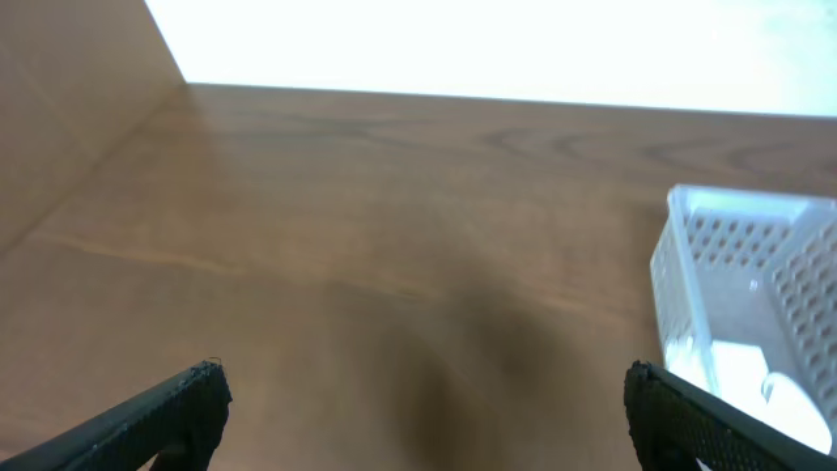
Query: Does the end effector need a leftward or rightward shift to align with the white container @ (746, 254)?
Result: right
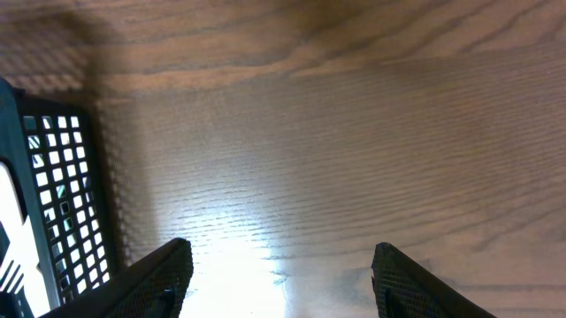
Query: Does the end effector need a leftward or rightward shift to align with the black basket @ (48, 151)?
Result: left
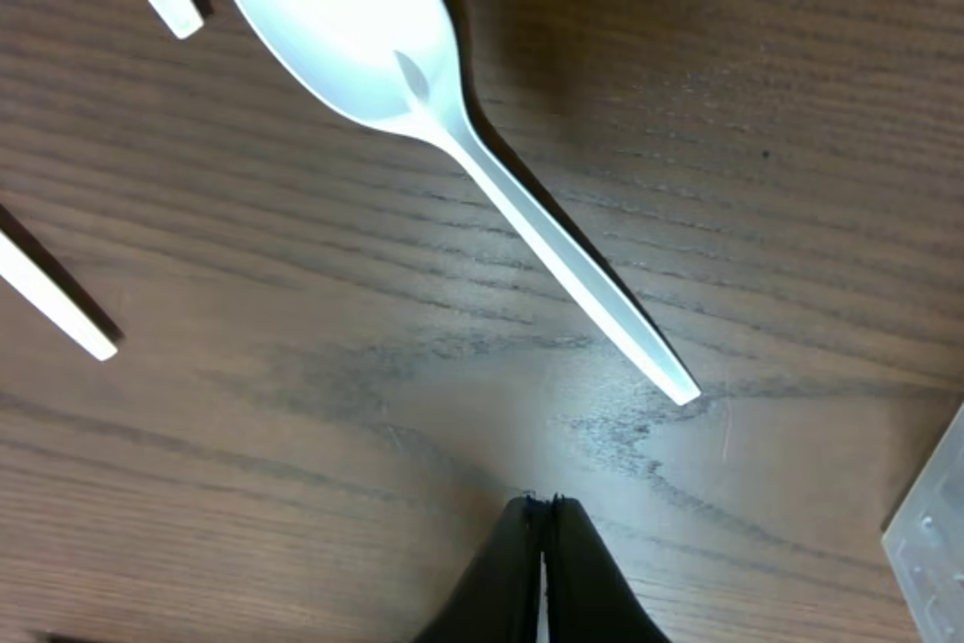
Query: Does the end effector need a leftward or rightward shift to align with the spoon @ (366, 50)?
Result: left
